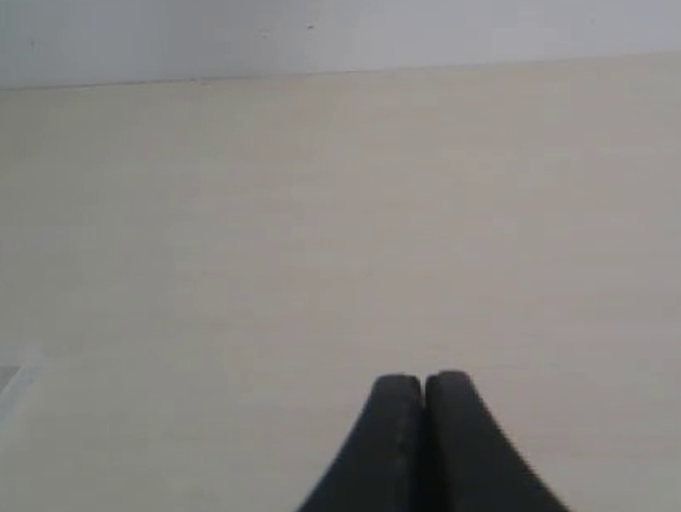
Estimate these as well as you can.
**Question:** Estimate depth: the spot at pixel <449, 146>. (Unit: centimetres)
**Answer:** around 56.0 centimetres

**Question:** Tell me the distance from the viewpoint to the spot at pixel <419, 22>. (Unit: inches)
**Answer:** around 25.8 inches

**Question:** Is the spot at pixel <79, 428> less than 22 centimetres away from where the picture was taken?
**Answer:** nope

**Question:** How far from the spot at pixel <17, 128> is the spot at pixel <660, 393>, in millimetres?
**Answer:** around 515 millimetres

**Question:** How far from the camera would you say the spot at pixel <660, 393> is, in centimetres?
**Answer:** around 35.5 centimetres

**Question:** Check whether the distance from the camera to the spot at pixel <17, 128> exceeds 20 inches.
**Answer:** yep

